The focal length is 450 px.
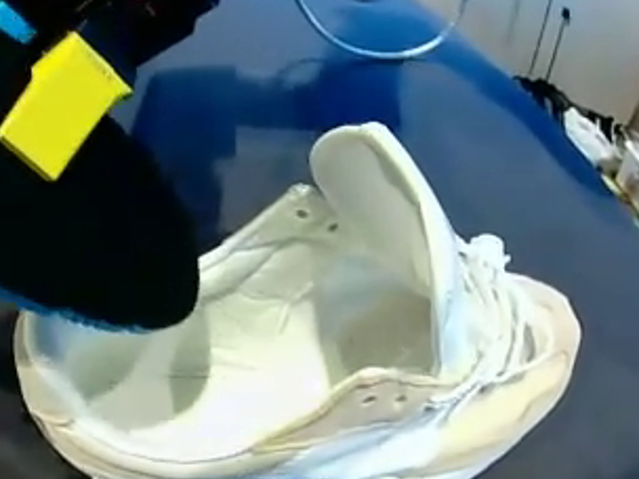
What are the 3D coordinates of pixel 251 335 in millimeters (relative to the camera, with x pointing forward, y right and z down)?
(194, -30, 43)

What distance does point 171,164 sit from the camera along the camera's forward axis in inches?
14.13

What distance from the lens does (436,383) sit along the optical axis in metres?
0.139

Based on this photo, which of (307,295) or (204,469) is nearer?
(204,469)

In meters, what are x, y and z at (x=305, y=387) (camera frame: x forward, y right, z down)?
(0.195, -0.005, 0.067)

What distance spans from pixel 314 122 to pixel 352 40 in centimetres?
25.0

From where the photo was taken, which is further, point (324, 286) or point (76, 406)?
point (324, 286)

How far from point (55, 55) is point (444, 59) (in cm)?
59.3

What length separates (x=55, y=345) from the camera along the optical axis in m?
0.118

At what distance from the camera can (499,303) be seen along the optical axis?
7.42 inches

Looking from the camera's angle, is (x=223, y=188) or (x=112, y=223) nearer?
(x=112, y=223)

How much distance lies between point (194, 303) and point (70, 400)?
0.176 ft

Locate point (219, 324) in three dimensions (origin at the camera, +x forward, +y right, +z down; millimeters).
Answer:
(188, -43, 37)

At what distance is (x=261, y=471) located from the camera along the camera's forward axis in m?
0.133

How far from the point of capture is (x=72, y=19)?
0.505 ft

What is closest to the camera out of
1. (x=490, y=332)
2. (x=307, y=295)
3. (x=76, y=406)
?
(x=76, y=406)

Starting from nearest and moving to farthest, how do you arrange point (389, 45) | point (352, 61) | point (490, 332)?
point (490, 332), point (352, 61), point (389, 45)

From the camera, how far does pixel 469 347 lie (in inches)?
6.17

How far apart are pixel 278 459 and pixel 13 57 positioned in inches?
5.94

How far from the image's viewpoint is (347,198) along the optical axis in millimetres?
155

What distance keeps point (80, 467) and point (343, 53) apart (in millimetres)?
554

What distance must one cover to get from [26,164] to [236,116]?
33.8 cm

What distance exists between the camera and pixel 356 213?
0.160 metres
